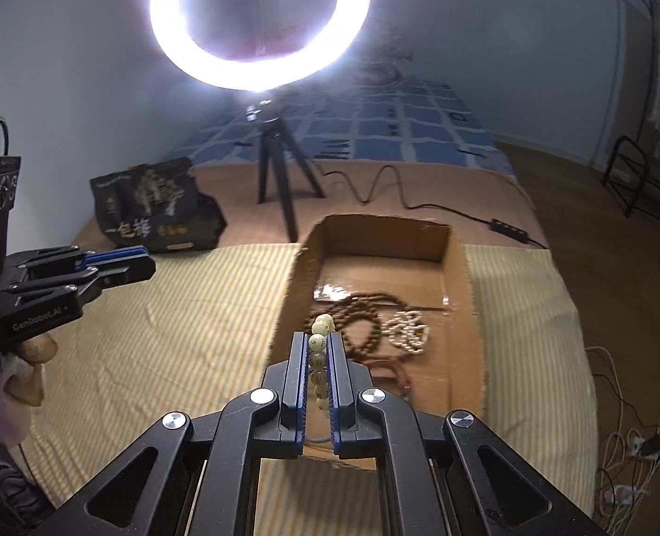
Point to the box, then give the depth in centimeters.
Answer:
(457,291), 28.7 centimeters

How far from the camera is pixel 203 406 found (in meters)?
0.253

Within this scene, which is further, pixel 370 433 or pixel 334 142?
pixel 334 142

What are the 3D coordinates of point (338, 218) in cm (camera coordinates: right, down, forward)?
(1.0, -5.9, 33.9)

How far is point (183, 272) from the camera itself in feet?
1.260

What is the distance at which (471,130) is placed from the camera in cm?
72.0

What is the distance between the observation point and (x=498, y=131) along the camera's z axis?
4.380 feet

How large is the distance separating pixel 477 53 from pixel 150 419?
1.806m

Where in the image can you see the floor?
[571, 220]

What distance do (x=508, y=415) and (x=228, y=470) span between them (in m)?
0.286

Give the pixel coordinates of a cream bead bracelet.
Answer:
(319, 345)

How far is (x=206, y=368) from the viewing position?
0.283 meters

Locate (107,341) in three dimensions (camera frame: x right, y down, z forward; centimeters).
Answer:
(-31.1, 10.6, 30.5)

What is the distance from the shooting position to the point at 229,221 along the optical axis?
46.2 centimetres

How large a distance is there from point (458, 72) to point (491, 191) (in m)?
1.184

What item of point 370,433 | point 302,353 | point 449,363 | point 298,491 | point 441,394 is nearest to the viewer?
point 370,433

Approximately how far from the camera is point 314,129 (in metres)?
0.740

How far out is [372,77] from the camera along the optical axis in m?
0.906

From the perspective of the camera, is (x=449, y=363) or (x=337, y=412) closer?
(x=337, y=412)

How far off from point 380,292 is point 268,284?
5.50 inches
